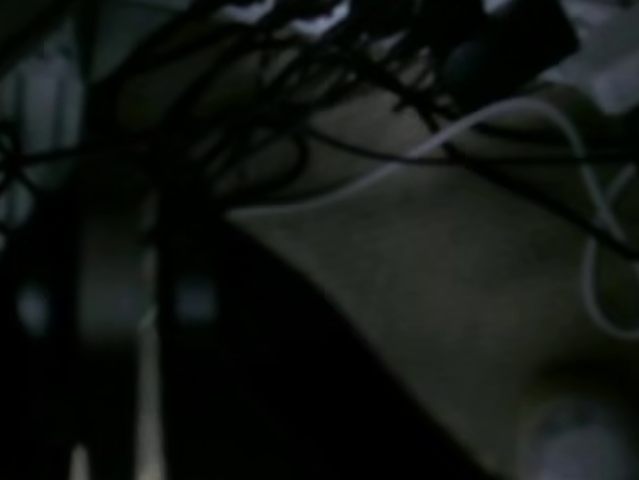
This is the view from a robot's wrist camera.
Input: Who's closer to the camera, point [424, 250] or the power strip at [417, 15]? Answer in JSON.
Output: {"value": "power strip at [417, 15]"}
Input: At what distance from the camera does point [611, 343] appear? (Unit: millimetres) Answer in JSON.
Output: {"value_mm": 838}
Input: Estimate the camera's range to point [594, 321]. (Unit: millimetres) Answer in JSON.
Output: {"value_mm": 828}
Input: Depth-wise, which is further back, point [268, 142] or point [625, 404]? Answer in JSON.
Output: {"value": "point [625, 404]"}
